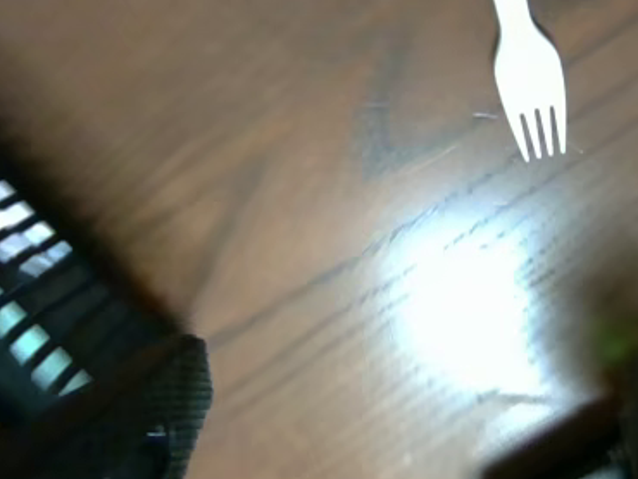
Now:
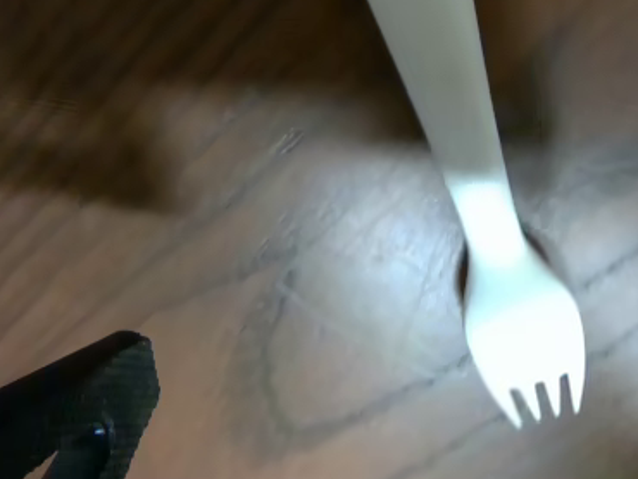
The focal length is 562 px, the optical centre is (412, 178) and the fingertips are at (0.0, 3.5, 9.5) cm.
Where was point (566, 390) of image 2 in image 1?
[553, 118]
